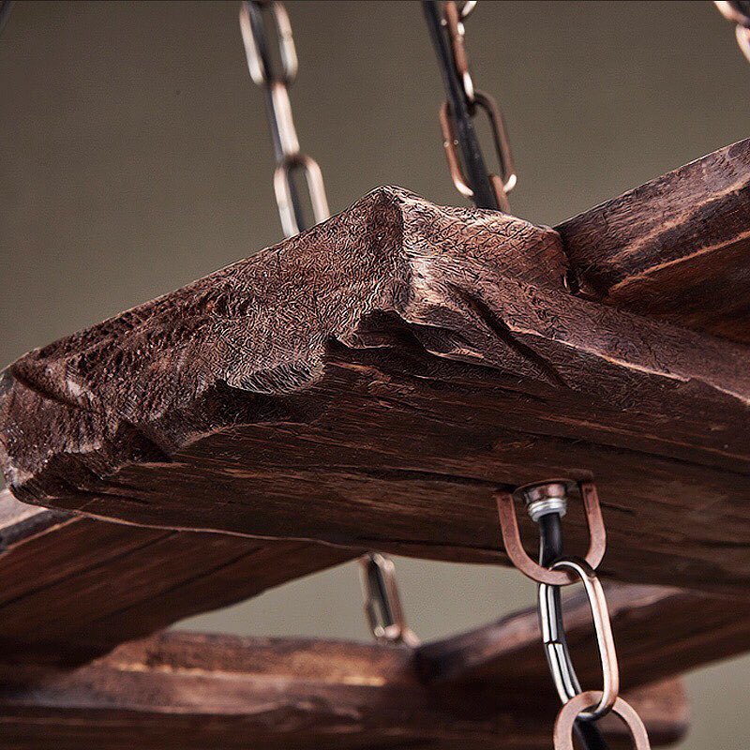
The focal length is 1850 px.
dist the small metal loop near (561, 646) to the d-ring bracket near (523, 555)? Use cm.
2.3cm or so.
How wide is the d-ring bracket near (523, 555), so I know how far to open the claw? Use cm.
Approximately 2.4cm.
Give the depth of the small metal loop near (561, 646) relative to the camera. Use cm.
About 42.5cm from the camera.
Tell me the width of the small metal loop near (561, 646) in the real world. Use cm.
I'd put it at 1.5cm.
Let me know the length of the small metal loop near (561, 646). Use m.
Approximately 0.037m.
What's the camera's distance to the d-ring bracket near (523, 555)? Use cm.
I'd estimate 42.4cm.
